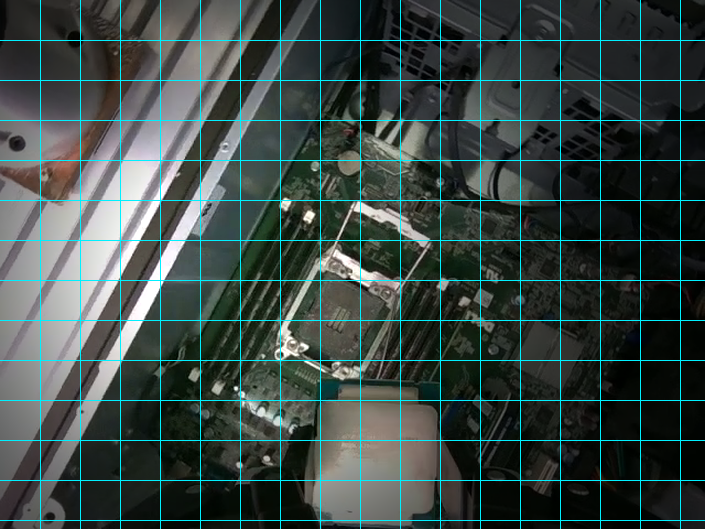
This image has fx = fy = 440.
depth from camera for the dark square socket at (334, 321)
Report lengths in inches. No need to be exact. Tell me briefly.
14 inches from the camera.

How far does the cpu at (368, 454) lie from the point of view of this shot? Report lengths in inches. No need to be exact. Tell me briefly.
About 6 inches from the camera.

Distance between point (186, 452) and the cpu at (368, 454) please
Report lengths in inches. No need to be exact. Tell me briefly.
Looks like 10 inches.

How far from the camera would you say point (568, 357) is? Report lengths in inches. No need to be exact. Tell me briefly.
Close to 13 inches.

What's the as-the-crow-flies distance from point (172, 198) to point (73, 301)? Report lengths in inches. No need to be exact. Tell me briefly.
I get 9 inches.

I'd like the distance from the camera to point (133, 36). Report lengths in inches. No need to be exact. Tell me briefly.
Around 14 inches.

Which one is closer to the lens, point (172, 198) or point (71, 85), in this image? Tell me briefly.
Point (172, 198) is in front.

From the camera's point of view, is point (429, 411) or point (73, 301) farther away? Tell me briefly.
Point (73, 301) lies farther out.

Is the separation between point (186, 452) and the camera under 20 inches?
Yep.

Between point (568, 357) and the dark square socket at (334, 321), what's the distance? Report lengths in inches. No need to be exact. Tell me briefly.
Around 7 inches, point to point.

